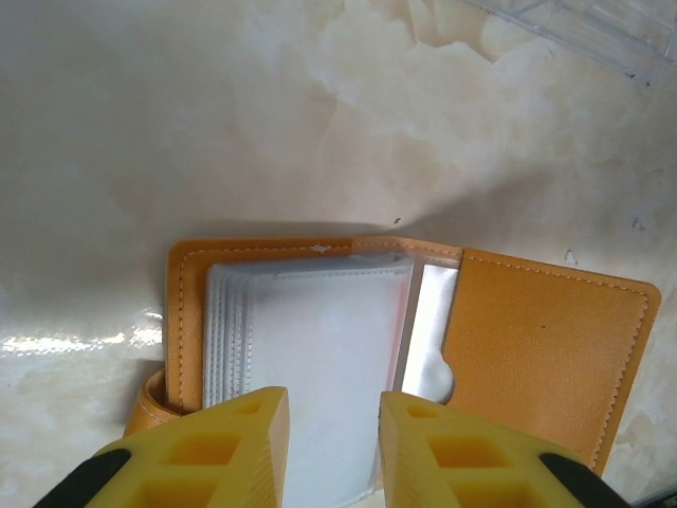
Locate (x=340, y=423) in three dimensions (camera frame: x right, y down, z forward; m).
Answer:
(0.003, 0.057, 0.142)

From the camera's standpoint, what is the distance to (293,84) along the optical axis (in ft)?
0.389

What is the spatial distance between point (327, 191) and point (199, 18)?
0.191ft

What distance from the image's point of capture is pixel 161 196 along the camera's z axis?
11.2cm

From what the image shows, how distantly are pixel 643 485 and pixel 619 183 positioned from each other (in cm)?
26.9

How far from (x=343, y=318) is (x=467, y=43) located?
0.101 metres

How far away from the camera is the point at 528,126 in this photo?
6.43 inches

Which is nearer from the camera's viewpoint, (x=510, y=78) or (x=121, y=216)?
(x=121, y=216)

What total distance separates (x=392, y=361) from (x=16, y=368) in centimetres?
11.2

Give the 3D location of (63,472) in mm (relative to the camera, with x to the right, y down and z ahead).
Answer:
(-79, 63, 121)

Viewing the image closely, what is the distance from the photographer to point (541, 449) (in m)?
0.065

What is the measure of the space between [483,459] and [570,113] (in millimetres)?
157

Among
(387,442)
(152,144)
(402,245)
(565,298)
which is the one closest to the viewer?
(387,442)

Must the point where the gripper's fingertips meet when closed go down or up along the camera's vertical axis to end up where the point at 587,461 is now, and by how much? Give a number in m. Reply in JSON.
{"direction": "down", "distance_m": 0.032}

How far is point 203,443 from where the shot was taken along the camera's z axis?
0.235ft

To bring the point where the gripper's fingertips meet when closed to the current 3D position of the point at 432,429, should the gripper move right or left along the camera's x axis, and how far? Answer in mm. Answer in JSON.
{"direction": "right", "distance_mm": 17}

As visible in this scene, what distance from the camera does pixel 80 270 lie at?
108 mm

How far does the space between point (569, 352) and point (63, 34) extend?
16.2cm

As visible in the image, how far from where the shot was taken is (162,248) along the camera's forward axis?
4.54 inches

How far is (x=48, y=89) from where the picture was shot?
94mm

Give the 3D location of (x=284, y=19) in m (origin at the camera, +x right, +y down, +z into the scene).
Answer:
(-0.013, -0.065, 0.113)

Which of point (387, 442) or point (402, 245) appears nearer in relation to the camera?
point (387, 442)

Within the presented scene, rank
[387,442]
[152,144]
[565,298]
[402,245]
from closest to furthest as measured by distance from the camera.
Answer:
1. [387,442]
2. [152,144]
3. [565,298]
4. [402,245]

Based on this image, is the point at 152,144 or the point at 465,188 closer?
the point at 152,144

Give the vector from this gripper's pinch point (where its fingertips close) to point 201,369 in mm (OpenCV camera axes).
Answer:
(-38, -2, 26)

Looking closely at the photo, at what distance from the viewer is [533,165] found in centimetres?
17.1

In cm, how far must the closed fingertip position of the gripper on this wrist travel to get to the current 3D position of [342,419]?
5.2
